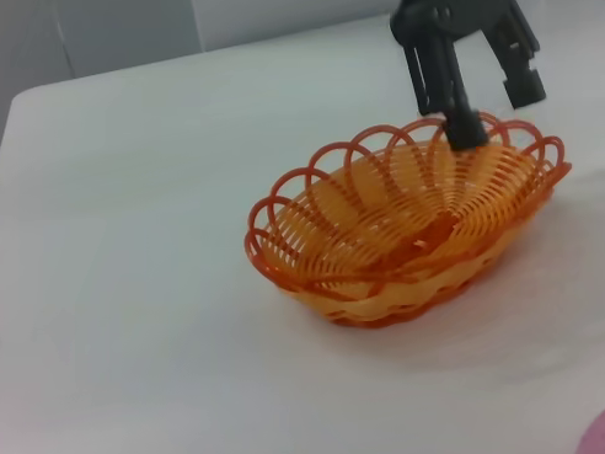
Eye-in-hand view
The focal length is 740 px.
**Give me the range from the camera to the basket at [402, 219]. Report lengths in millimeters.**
390

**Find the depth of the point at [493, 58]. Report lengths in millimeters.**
643

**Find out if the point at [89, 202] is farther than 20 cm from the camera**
yep

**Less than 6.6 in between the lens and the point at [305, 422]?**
nope

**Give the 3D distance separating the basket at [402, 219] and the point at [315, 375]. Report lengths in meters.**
0.108

